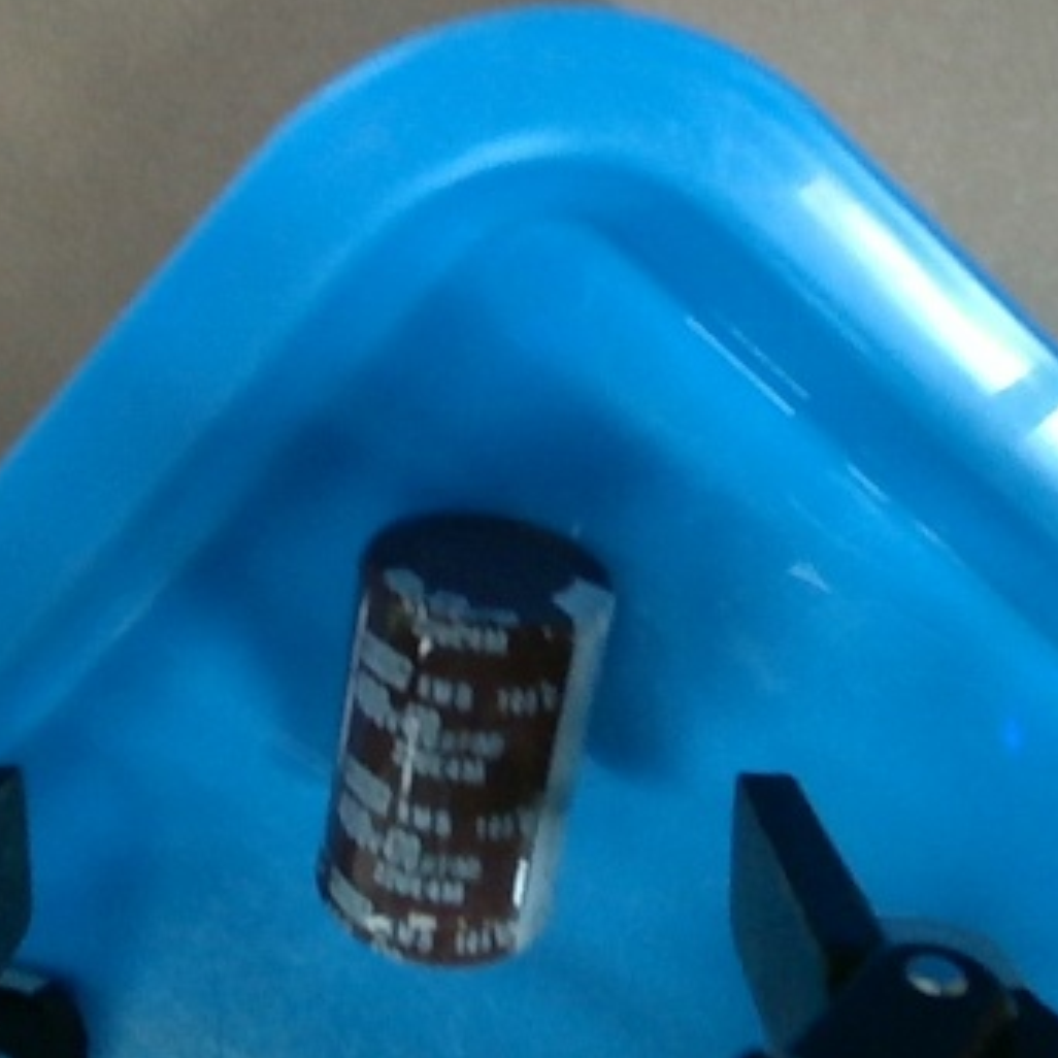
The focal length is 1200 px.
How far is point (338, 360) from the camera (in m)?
0.144
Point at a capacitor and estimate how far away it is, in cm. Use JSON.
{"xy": [484, 617], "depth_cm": 12.6}
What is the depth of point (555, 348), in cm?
14.5
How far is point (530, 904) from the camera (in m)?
0.139
